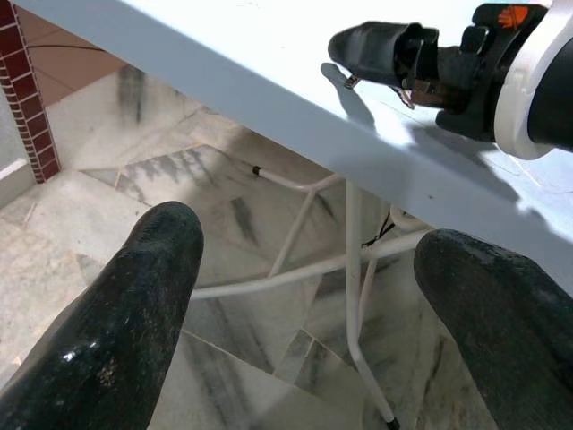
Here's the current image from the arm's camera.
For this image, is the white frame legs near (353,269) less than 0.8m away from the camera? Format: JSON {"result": true}
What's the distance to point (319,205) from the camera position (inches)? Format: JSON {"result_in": 42.3}
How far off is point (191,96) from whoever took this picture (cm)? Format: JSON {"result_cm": 22.8}
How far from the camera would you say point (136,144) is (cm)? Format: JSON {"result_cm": 101.7}
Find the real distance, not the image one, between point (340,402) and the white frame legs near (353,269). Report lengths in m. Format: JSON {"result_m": 0.381}
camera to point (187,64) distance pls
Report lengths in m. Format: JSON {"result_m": 0.214}
